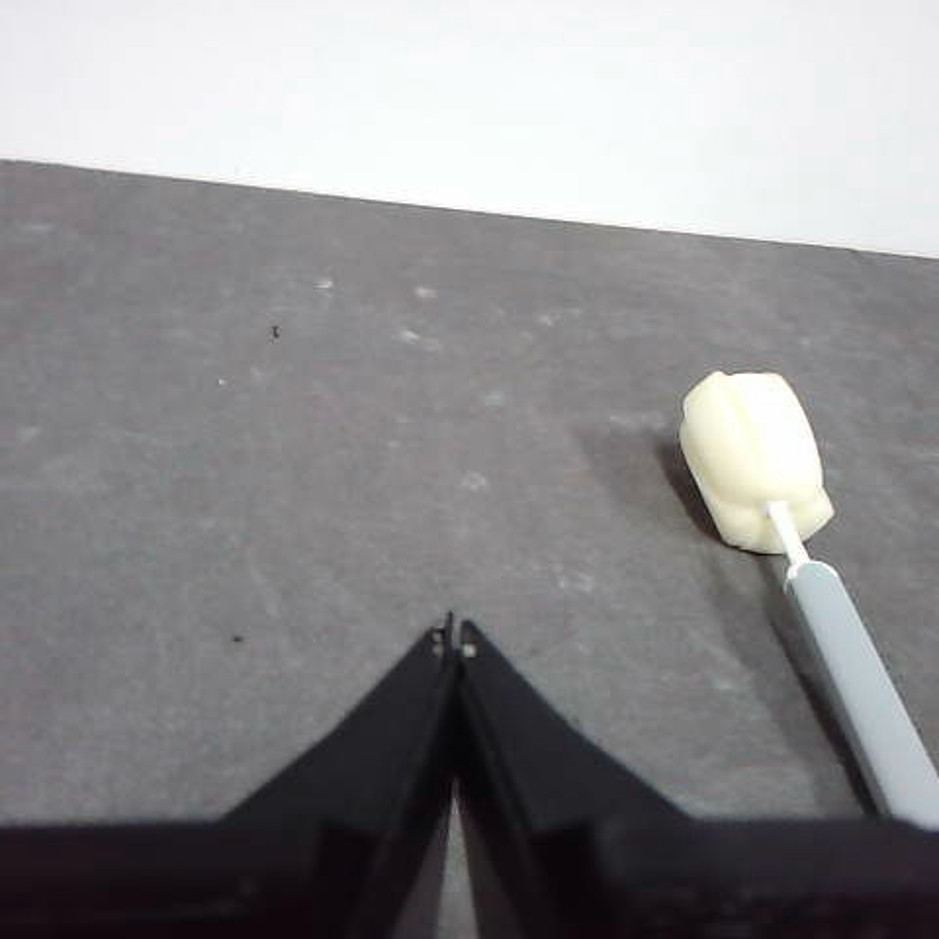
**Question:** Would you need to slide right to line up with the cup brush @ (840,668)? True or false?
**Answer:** true

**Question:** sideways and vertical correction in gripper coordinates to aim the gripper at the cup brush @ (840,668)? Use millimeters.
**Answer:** Go 128 millimeters right and 93 millimeters down.

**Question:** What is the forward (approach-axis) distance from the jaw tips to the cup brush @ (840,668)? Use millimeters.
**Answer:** Around 140 millimeters forward.

